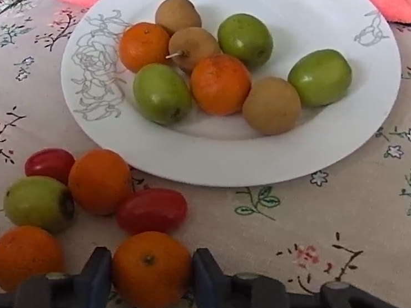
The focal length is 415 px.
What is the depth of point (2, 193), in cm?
21.6
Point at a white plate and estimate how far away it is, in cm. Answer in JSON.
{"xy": [350, 143], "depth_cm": 17.9}
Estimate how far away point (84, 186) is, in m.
0.182
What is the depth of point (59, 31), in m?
0.303
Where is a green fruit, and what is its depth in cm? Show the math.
Pixel: (38, 204)
Endpoints: (6, 195), (75, 211)
Size in pixels = sqrt((75 - 6)^2 + (211 - 195)^2) = 71 px
Physical size ≈ 3.4 cm
Distance from the camera = focal length * physical size / size in pixels = 415 * 3.4 / 71 = 19.9 cm
